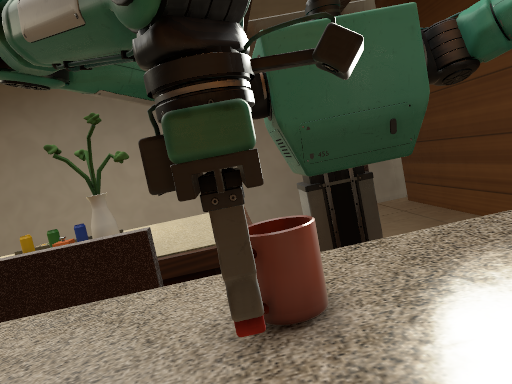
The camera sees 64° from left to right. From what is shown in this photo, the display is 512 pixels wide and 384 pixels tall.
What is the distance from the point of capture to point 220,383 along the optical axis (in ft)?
1.01

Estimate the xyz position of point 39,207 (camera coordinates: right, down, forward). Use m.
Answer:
(-3.110, 0.223, 5.854)

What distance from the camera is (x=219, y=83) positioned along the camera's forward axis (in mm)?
236

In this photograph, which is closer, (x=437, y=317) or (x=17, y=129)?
(x=437, y=317)

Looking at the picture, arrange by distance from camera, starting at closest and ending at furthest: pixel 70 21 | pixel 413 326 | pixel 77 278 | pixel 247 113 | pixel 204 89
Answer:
pixel 247 113, pixel 204 89, pixel 70 21, pixel 413 326, pixel 77 278

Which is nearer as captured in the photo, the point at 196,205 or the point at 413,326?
the point at 413,326

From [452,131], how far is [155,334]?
4.72 metres

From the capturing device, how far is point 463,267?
442 mm

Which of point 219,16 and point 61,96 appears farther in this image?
point 61,96

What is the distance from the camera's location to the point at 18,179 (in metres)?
5.80

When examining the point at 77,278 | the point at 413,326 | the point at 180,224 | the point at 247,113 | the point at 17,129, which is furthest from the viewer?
the point at 17,129

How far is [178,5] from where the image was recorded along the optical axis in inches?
9.02

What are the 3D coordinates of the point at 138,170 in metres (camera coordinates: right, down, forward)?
(-1.709, -0.313, 5.927)

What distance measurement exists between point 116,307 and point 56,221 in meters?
5.99

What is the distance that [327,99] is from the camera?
801 mm

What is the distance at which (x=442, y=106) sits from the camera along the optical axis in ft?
15.04

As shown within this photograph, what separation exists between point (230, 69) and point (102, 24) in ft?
0.36

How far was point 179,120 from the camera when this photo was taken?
0.21m

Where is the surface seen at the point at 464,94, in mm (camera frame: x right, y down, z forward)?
(2120, -991, 4144)

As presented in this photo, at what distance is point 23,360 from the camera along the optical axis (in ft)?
1.42

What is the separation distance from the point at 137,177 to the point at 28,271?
16.035ft

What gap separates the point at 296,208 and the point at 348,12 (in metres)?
2.99

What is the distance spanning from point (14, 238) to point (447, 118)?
19.507ft
